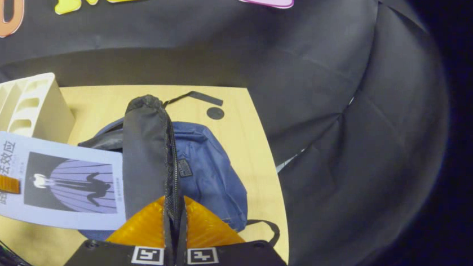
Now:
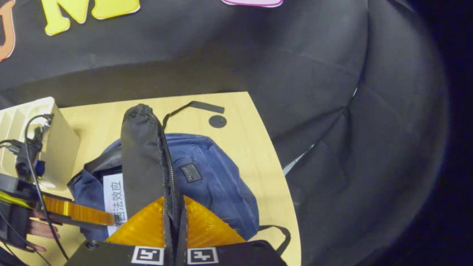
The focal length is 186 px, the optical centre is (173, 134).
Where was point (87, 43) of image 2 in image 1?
[95, 25]
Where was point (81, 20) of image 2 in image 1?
[93, 2]
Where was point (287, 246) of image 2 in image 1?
[276, 243]
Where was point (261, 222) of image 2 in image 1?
[250, 216]
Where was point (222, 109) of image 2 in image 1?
[220, 102]
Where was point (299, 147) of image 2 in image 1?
[293, 148]
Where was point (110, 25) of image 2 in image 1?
[120, 9]
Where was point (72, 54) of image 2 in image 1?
[78, 34]
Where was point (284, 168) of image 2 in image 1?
[277, 166]
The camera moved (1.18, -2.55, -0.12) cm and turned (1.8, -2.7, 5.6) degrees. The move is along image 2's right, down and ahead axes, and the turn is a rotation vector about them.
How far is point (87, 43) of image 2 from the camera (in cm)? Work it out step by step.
Match in image 1: (95, 25)
Lens distortion: too large to triangulate
Estimated depth: about 48.1 cm
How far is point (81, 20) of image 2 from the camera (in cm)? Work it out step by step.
Match in image 1: (93, 2)
Lens distortion: too large to triangulate
Estimated depth: about 41.4 cm
